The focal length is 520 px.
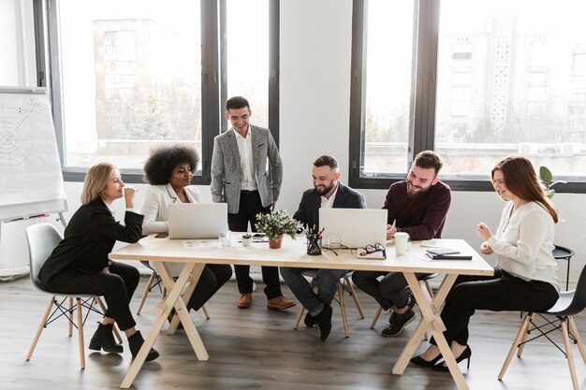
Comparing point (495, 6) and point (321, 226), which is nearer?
point (321, 226)

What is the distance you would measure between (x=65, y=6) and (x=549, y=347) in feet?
17.0

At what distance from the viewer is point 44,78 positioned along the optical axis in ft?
16.8

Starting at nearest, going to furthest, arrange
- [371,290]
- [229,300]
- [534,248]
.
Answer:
[534,248], [371,290], [229,300]

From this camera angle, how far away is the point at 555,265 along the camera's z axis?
113 inches

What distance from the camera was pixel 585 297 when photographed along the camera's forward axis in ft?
8.89

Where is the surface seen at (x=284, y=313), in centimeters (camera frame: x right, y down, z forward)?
(-7, 92, 403)

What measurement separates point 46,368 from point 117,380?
480 mm

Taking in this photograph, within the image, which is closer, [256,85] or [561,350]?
[561,350]

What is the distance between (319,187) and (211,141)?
1.70m

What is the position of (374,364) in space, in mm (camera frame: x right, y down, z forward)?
(498, 1030, 3148)

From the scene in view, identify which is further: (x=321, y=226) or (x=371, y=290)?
(x=371, y=290)

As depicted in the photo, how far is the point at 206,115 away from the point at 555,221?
3192 millimetres

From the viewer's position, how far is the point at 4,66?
4863 mm

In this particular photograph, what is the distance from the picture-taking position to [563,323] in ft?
9.36

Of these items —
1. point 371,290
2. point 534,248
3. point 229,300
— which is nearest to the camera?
point 534,248

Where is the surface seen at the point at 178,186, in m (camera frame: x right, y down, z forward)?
(-0.83, -0.06, 3.73)

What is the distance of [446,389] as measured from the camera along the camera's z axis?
9.29 ft

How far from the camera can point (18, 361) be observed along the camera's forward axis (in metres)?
3.15

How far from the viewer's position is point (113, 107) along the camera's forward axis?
514cm

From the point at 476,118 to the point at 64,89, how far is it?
4.02 metres

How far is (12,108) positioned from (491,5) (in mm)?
4167

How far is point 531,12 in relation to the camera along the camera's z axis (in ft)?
14.5
